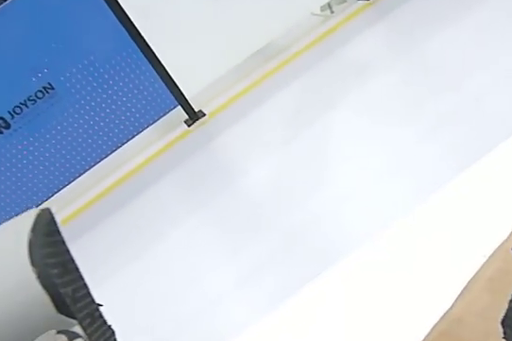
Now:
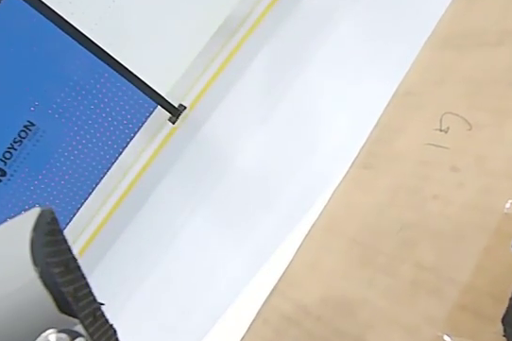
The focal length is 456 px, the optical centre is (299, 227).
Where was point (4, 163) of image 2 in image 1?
[11, 117]
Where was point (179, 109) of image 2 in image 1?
[198, 114]
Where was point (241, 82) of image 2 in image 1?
[266, 106]
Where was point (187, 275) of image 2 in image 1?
[170, 274]
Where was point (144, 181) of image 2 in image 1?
[144, 173]
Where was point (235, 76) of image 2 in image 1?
[261, 99]
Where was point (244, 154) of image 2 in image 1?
[255, 173]
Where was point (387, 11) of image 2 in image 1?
[424, 79]
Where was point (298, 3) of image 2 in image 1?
[338, 49]
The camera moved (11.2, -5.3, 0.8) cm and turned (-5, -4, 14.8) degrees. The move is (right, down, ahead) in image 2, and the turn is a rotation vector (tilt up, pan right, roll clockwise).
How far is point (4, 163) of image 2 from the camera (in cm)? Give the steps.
Same point in image 1: (11, 117)
Lens distortion: too large to triangulate
Estimated depth ≈ 246.3 cm
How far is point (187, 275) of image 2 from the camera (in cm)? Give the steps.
Same point in image 1: (170, 274)
Lens distortion: small
Corrected for the turn = (170, 274) rotated by (5, 4, -14.8) degrees = (215, 261)
Disparity in x = 215 - 187 = 28 px
Pixels from centre = 215 - 299 = -84 px
Depth = (focal length × move right - pixels from centre × move ahead) / disparity = (456 × 11.2 - (-84) × 0.8) / 28 = (5107.2 - (-67.2)) / 28 = 5174.4 / 28 = 184.8 cm
